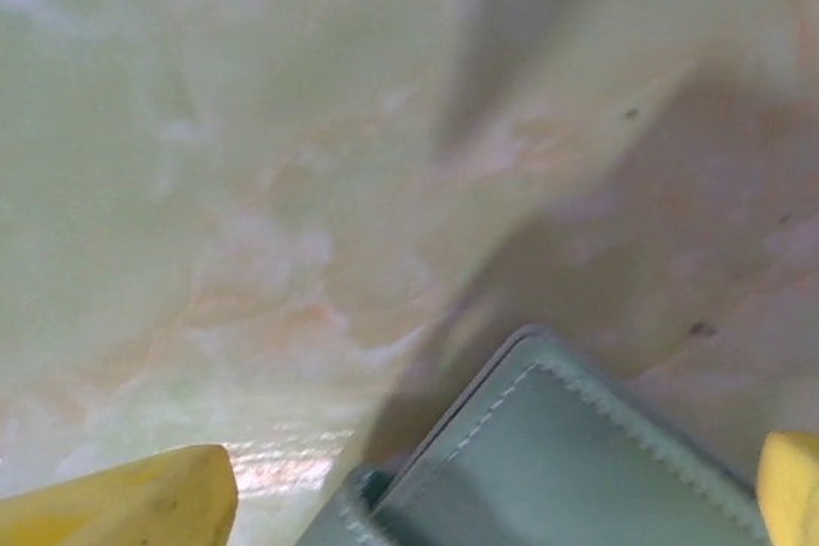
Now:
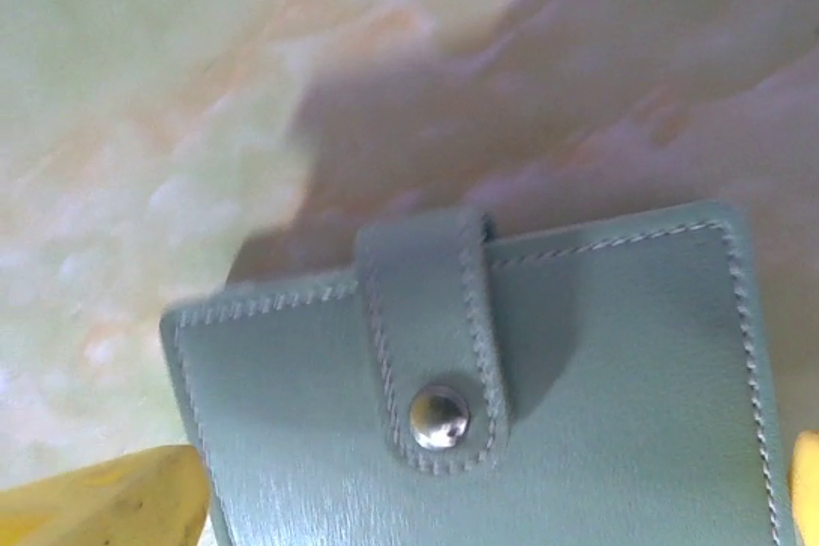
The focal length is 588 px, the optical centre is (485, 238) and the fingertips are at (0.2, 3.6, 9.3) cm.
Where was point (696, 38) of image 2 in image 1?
[587, 336]
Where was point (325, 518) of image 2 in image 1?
out of view
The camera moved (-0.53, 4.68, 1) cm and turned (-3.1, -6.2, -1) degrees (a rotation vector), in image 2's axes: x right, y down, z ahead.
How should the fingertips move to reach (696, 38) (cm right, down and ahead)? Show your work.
Match in image 1: (587, 336)
Lens distortion: small
Without the rotation = (587, 336) rotated by (3.1, 6.2, 1) degrees = (652, 308)
Parallax in y = 308 - 38 = 270 px
Pixels from centre = 308 - 238 = 70 px
Depth = (focal length · move down - pixels from centre · move ahead) / parallax = (588 · 4.68 - 70 · 1) / 270 = (2751.84 - 70) / 270 = 2681.84 / 270 = 9.9 cm
Right of the camera = (x - centre x) · depth / focal length = (696 - 485) · 9.9 / 588 = 3.6 cm
Down from the camera = (y - centre y) · depth / focal length = (38 - 238) · 9.9 / 588 = -3.4 cm
Offset = (right, down, depth) - fingertips = (3.6, -3.4, 9.9) - (0.2, 3.6, 9.3) = (3.4, -7.0, 0.6) cm
Between the fingers? no
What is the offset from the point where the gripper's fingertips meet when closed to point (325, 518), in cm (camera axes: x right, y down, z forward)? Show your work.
Match in image 1: out of view, so can't triangulate
Estimated depth ≈ 10.6 cm
Right of the camera = (x - centre x) · depth / focal length = (325 - 485) · 10.6 / 588 = -2.9 cm
Down from the camera = (y - centre y) · depth / focal length = (518 - 238) · 10.6 / 588 = 5.0 cm
Offset = (right, down, depth) - fingertips = (-2.9, 5.0, 10.6) - (0.2, 3.6, 9.3) = (-3.1, 1.4, 1.3) cm
Between the fingers? maybe
